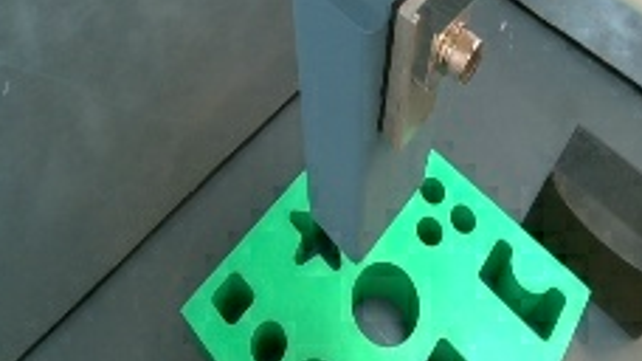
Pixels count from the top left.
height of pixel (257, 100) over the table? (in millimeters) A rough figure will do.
21
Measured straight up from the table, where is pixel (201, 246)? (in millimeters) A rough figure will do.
0
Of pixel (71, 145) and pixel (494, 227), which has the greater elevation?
pixel (71, 145)
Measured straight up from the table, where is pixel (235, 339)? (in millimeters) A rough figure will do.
50
